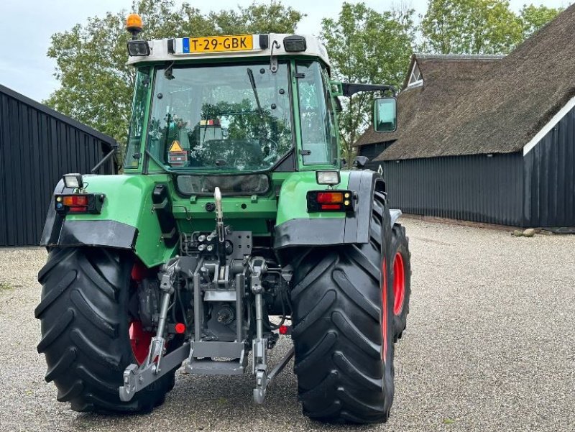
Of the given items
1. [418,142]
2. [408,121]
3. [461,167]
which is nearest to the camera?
[461,167]

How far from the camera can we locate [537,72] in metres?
21.4

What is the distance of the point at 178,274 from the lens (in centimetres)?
443

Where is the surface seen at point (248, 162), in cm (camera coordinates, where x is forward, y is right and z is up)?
(466, -27, 37)

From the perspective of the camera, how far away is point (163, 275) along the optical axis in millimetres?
4305

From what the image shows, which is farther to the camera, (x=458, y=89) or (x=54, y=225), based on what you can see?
(x=458, y=89)

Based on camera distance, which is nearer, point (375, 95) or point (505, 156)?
point (505, 156)

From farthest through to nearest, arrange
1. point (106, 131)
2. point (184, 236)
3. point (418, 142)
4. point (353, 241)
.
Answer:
1. point (106, 131)
2. point (418, 142)
3. point (184, 236)
4. point (353, 241)

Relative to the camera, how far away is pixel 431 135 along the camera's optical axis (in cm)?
2645

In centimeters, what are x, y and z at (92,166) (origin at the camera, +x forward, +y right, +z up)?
(1734, -506, 129)

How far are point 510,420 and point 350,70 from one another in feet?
138

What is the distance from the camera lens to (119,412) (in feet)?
14.8

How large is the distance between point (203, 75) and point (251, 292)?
1.61 m

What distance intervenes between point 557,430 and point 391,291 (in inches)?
56.4

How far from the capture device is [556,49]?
21.8m

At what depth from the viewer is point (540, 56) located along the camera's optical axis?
22.6m

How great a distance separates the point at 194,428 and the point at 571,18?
22907mm

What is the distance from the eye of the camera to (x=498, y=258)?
14.0 meters

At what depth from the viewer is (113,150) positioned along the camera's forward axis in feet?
19.1

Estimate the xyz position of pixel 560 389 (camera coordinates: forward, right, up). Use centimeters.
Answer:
(509, 208, -132)

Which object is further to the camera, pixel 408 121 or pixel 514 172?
pixel 408 121

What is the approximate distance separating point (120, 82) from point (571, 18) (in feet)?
81.9

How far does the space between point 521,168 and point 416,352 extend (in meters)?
13.4
